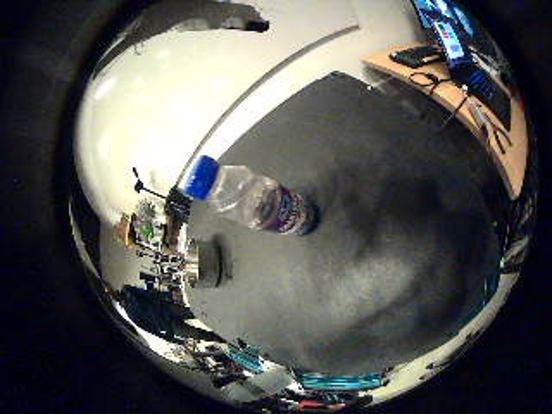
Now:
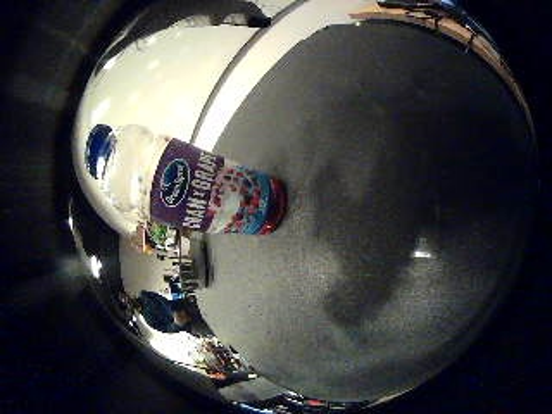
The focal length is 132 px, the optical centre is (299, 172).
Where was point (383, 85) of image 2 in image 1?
[374, 159]
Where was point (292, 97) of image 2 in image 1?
[314, 146]
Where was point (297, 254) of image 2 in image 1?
[324, 244]
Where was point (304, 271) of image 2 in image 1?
[328, 253]
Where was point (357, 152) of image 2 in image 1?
[356, 195]
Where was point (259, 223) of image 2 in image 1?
[306, 228]
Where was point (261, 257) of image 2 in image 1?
[296, 250]
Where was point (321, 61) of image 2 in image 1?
[337, 120]
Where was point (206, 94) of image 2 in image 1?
[223, 109]
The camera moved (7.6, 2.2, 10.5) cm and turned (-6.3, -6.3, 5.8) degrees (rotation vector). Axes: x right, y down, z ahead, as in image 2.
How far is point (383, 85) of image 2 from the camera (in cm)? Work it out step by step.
Same point in image 1: (374, 159)
Lens distortion: too large to triangulate
Estimated depth ≈ 9.7 cm
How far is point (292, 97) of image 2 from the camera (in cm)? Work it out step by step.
Same point in image 1: (314, 146)
Lens distortion: too large to triangulate
Estimated depth ≈ 20.5 cm
